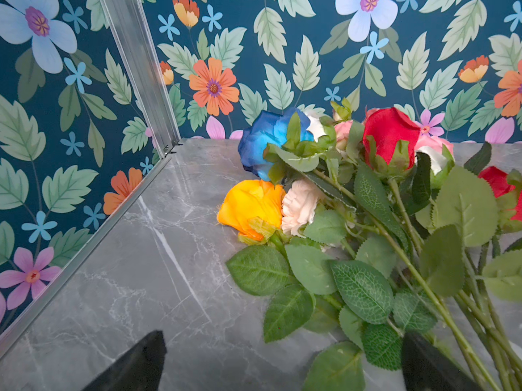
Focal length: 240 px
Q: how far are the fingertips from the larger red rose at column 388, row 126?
About 19.5 centimeters
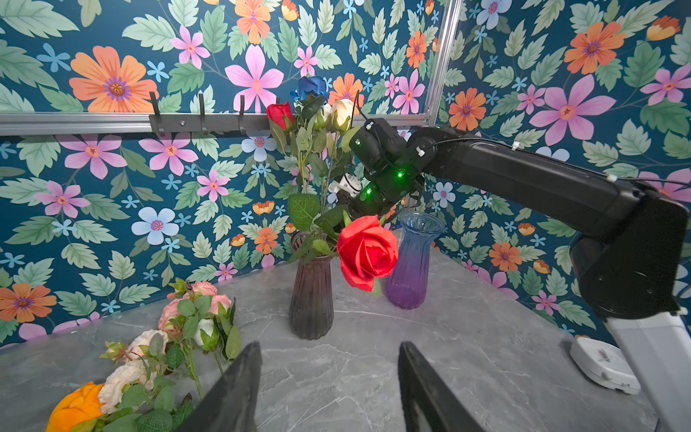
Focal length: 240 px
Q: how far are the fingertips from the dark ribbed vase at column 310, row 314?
About 44.6 centimeters
